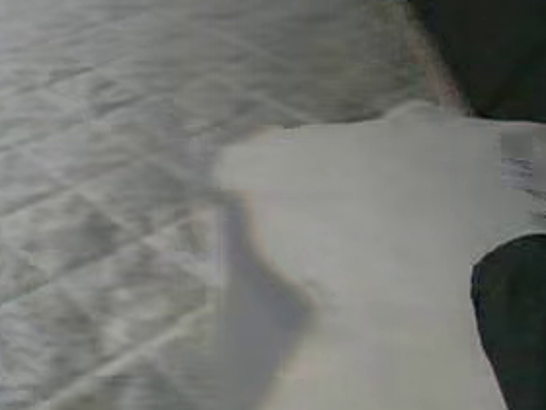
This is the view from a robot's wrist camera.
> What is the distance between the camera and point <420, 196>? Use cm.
Along the camera's viewing axis, point <420, 196> is 50.8cm out.
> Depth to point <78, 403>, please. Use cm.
Point <78, 403> is at a depth of 54.2cm.
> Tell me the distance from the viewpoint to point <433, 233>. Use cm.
Measured from the camera, point <433, 233> is 47.5cm away.
